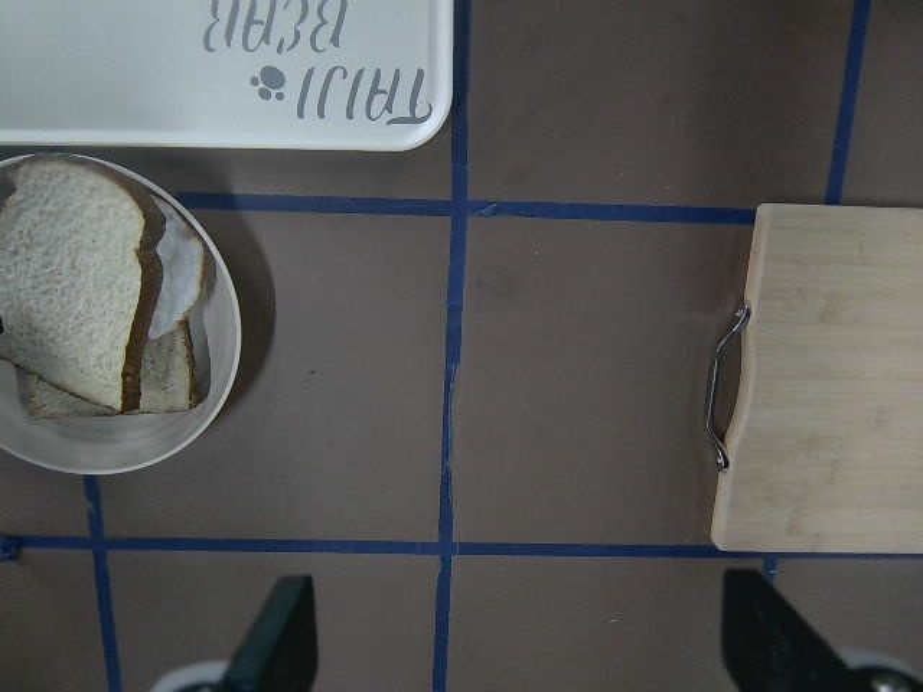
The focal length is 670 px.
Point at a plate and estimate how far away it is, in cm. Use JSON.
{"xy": [113, 443], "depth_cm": 44.2}
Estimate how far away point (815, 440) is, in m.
0.450
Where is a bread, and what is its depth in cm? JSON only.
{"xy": [81, 229], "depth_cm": 38.3}
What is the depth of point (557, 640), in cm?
50.0
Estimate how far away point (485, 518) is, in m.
0.474
